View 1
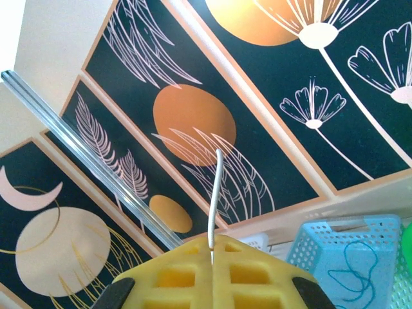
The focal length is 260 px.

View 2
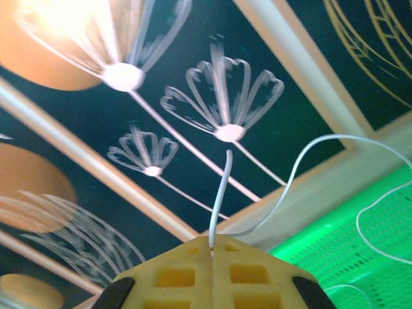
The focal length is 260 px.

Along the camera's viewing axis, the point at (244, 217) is 470 mm out.
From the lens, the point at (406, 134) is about 354 mm away.
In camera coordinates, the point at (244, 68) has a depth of 330 mm.
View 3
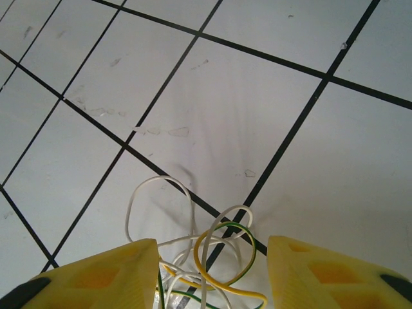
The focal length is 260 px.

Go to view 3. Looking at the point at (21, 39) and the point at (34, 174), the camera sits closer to the point at (34, 174).
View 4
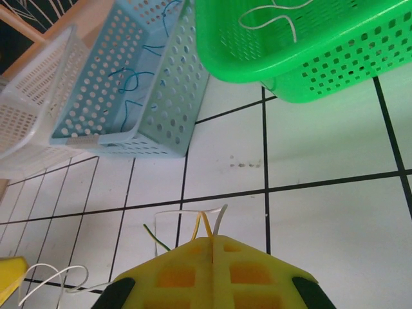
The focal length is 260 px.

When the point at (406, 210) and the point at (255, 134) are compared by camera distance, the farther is the point at (255, 134).
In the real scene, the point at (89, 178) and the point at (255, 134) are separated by 298 mm, point to point.
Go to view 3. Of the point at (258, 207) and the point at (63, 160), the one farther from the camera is the point at (63, 160).
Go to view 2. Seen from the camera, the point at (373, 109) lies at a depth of 342 mm.
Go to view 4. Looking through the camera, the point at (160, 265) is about 70 mm away.
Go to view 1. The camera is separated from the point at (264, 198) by 661 mm.
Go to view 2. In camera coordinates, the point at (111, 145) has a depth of 412 mm.
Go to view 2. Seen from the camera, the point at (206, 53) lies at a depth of 324 mm.
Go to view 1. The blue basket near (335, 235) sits 552 mm from the camera.
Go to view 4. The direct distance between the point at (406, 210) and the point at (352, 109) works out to 88 mm.
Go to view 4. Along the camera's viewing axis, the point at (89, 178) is 421 mm out.
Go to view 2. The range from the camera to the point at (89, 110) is 382 mm.
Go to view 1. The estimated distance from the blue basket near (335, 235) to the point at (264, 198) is 181 mm.
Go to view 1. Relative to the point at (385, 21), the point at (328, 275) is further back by 171 mm.
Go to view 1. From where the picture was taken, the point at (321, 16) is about 393 mm away.
